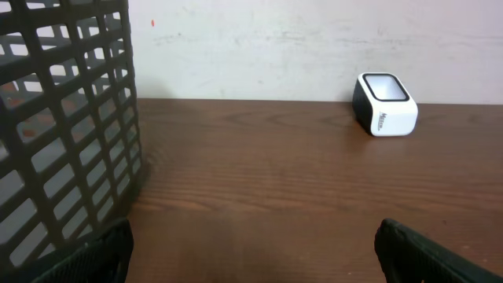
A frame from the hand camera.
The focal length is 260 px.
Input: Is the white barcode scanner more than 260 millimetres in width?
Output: no
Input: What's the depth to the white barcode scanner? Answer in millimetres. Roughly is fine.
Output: 451 millimetres
